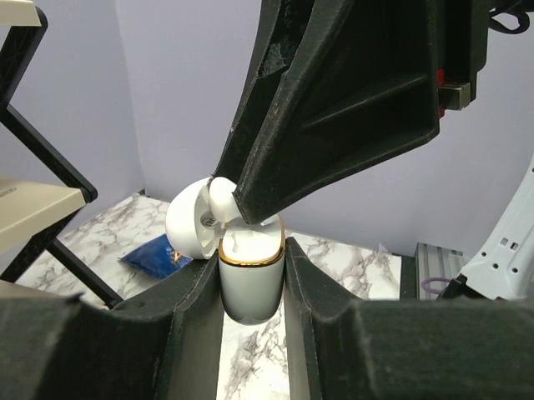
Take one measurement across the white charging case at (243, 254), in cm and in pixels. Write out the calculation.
True size ≈ 5.0 cm
Edge pixels: (188, 186), (279, 297)
Size in pixels = √((279 - 188)² + (297 - 186)²) = 144 px
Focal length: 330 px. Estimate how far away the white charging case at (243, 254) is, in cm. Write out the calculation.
Depth = focal length · true size / size in pixels = 330 · 5.0 / 144 = 11.5 cm
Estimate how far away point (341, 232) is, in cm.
77.8
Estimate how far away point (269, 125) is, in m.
0.108
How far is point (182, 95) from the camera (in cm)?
77.5
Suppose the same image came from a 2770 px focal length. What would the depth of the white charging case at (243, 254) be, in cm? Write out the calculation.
Depth = focal length · true size / size in pixels = 2770 · 5.0 / 144 = 96.2 cm
